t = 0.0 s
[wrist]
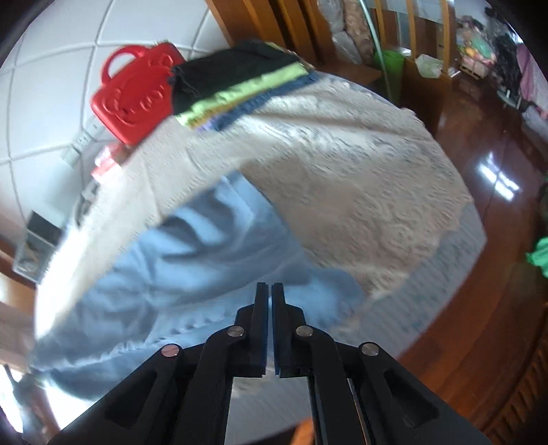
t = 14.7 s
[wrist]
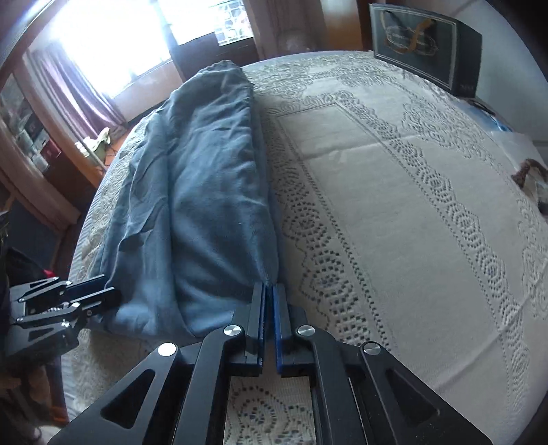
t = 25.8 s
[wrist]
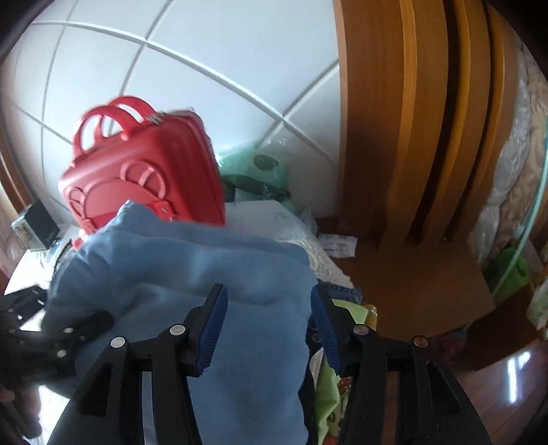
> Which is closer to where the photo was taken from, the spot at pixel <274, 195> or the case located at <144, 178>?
The case located at <144, 178>.
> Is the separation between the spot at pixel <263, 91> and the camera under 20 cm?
No.
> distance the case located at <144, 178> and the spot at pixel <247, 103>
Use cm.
32.9 cm.
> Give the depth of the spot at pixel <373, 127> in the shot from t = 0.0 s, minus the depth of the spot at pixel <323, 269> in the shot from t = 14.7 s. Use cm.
13.1 cm.
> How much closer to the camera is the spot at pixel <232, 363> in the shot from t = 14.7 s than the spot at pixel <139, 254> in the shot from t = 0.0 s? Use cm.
23.0 cm.
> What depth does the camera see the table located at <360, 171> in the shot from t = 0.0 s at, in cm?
24.4 cm.
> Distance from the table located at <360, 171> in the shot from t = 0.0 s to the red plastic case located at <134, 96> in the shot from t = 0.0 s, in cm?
58.8 cm.
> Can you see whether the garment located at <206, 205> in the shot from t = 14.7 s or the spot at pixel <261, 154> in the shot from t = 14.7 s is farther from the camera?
The spot at pixel <261, 154> in the shot from t = 14.7 s.
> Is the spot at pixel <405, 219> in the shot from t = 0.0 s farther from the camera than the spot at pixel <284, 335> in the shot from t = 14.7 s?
Yes.
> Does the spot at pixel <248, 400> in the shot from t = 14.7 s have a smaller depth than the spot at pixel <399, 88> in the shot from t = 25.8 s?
Yes.
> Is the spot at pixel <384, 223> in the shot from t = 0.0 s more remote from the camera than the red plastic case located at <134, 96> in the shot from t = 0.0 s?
No.
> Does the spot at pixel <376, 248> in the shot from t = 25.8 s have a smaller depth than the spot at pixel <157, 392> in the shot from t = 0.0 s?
No.
